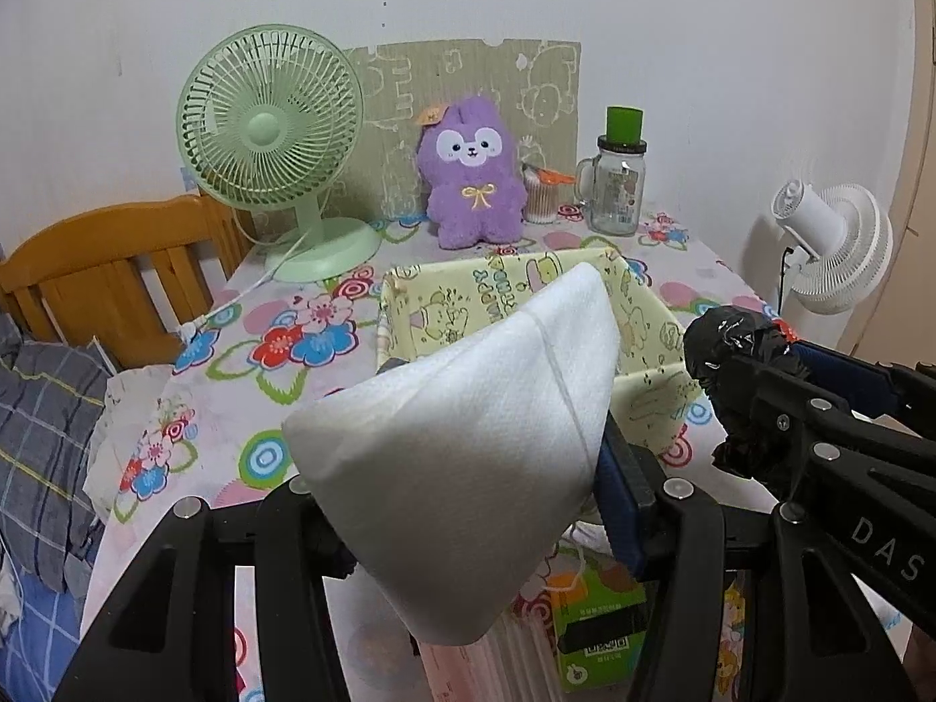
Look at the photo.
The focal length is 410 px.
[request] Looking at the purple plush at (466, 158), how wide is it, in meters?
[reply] Maybe 0.121 meters.
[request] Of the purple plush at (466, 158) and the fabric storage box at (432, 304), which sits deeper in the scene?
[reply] The purple plush is the farther one.
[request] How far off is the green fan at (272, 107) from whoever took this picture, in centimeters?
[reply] The depth is 34.1 centimeters.
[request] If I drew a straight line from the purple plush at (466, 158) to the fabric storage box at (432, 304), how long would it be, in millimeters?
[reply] ~276 millimeters
